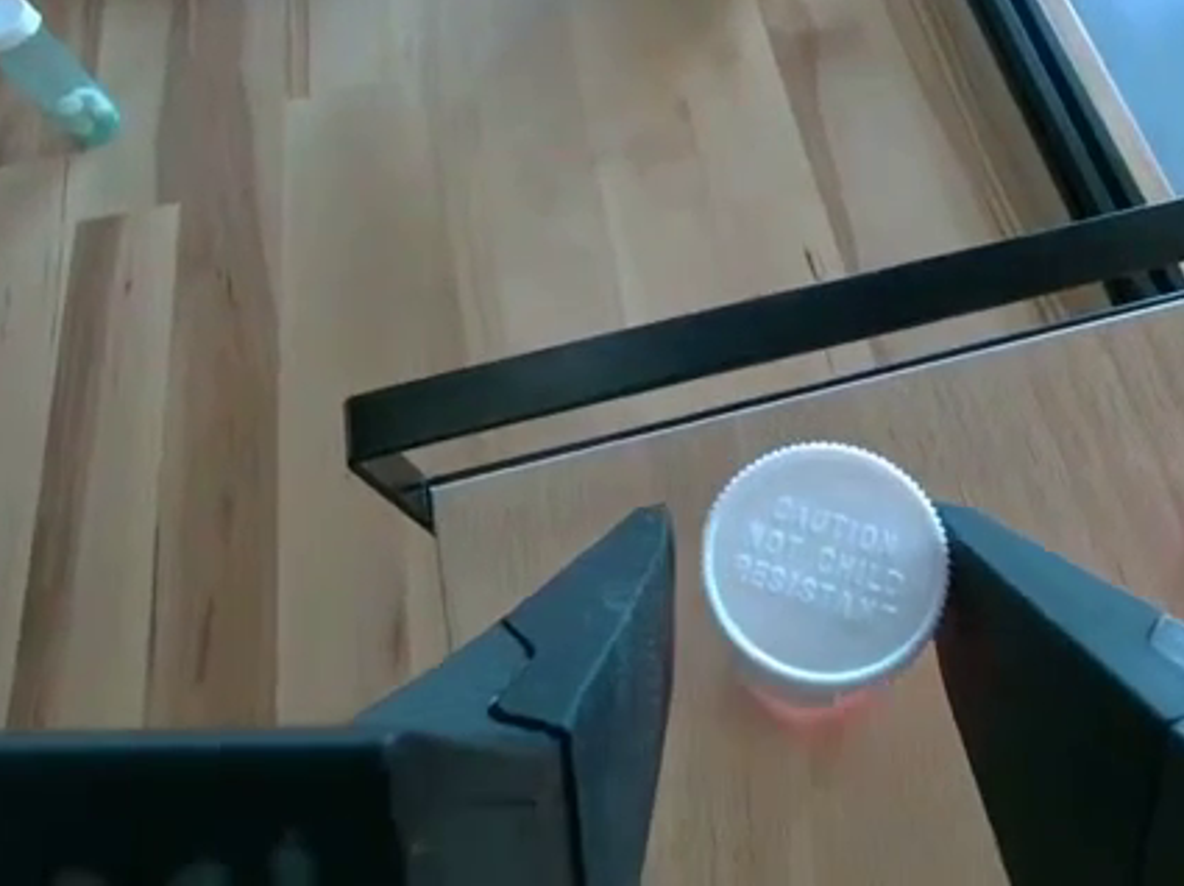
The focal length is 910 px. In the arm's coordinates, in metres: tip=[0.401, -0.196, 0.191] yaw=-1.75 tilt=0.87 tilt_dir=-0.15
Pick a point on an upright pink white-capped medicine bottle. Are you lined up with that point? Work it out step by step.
Upright pink white-capped medicine bottle: at (823, 583)
Going straight down, the gripper lands at: (815, 538)
Offset right in the picture ≈ 0.000 m
Offset up in the picture ≈ -0.009 m
Picture right, in the arm's axes = (cos(yaw), sin(yaw)) = (cos(-1.75), sin(-1.75)) = (-0.178, -0.984)
Picture up, in the arm's axes = (-sin(yaw), cos(yaw)) = (0.984, -0.178)
Move = offset right × picture right + offset up × picture up = 0.000 × (-0.178, -0.984) + (-0.009) × (0.984, -0.178) = (-0.009, 0.002) m
Goal = tip + move = (0.401, -0.196) + (-0.009, 0.002) = (0.392, -0.194) m
Length of the move = √((-0.009)² + 0.002²) = 0.009 m
Lined up (within 0.02 m)? 0.009 < 0.02, so yes
